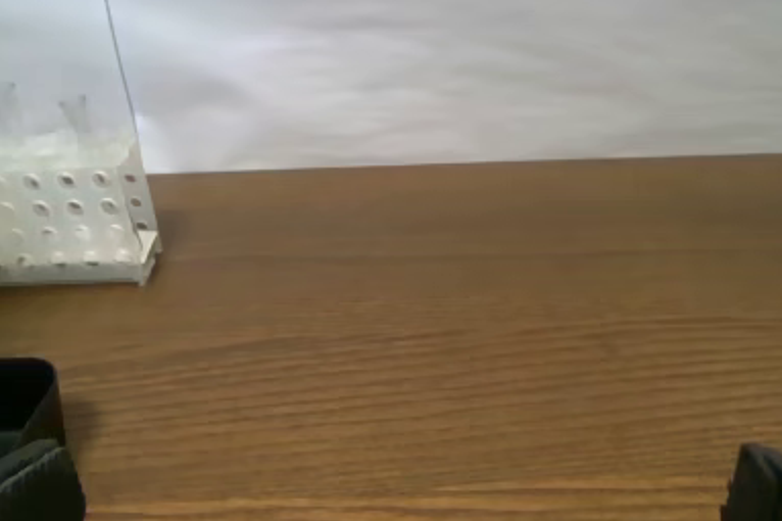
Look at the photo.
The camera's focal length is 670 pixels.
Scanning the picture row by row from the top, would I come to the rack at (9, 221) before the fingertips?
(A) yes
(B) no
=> (A)
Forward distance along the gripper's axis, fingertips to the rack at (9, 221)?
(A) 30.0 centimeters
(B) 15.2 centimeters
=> (A)
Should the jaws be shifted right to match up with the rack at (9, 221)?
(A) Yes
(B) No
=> (B)
